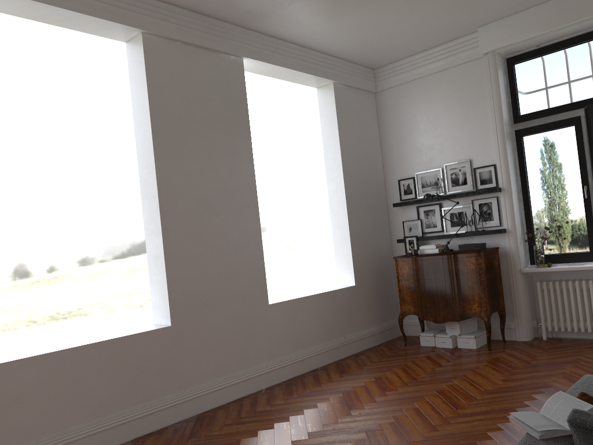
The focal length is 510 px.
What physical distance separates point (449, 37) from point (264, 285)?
4067mm

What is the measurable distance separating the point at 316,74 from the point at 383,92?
4.65 feet

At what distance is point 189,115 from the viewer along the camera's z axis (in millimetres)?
5162

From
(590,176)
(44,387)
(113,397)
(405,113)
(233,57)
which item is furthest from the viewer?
(405,113)

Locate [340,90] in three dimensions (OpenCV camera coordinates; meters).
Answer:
(0.60, -1.97, 7.09)

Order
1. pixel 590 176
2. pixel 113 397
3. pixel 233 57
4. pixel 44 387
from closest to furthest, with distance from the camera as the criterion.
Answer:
pixel 44 387 < pixel 113 397 < pixel 233 57 < pixel 590 176

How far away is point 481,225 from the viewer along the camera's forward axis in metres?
6.71

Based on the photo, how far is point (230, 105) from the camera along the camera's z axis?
5582 mm

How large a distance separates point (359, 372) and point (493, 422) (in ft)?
6.72

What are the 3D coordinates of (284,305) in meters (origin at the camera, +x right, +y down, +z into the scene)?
(-0.14, 0.82, 5.90)

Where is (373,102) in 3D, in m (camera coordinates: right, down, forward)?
(1.15, -1.96, 7.68)

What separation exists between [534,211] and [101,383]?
5.41 metres

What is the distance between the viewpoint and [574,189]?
6233 mm

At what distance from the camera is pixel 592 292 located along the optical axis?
19.7ft

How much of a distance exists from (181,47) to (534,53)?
435 cm

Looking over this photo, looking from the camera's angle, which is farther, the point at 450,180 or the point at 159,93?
the point at 450,180

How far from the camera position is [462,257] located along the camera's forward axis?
6283 mm

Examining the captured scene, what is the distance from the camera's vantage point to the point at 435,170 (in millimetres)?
7101

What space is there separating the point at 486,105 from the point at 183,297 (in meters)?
4.53

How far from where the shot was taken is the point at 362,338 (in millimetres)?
6901

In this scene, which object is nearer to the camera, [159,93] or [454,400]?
[454,400]

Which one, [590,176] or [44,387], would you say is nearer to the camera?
[44,387]

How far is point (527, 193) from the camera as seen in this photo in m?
6.58
